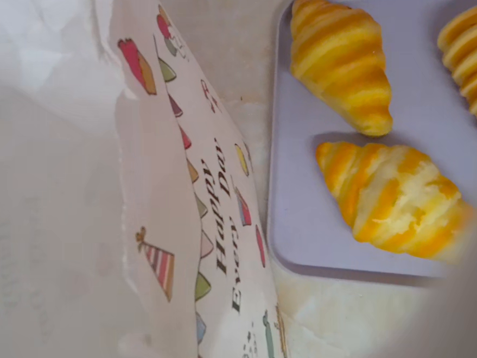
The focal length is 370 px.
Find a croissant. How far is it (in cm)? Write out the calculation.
Position in the image: (342, 64)
Endpoints: (291, 68), (385, 64)
Size in the image = sqrt((385 - 291)^2 + (68 - 64)^2) = 94 px
Actual size: about 8.0 cm
Distance from the camera = focal length * actual size / size in the image = 370 * 8.0 / 94 = 31.5 cm
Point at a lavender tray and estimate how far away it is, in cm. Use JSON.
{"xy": [291, 222], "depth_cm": 34.1}
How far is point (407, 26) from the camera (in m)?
0.348
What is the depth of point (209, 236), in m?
0.152
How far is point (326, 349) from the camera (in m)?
0.311
